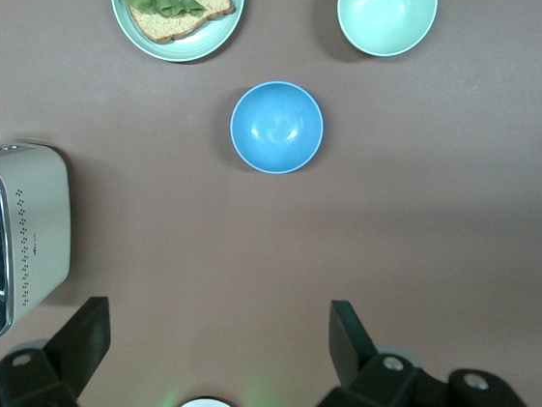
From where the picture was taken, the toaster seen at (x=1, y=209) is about 46.3 cm away.
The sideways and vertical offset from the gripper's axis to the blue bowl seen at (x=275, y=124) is 6.0 cm right and 11.0 cm up.
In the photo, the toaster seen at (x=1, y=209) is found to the left of the gripper.
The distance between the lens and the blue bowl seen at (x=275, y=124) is 58.5 cm.
